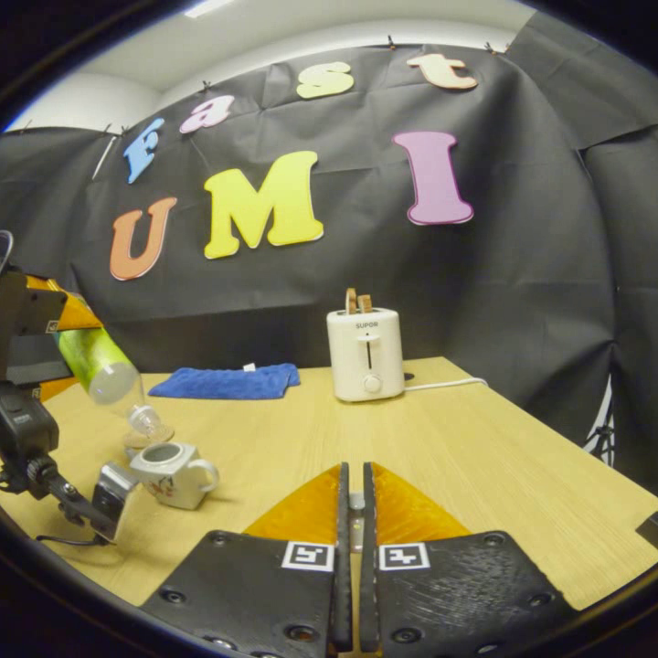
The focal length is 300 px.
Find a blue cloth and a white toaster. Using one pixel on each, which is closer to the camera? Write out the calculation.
Blue cloth: at (209, 385), depth ≈ 64.4 cm
White toaster: at (364, 332), depth ≈ 49.9 cm
Comparison: 49.9 < 64.4
Closer: white toaster
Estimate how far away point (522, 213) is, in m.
0.596
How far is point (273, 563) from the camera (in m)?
0.062
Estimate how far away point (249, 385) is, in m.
0.645
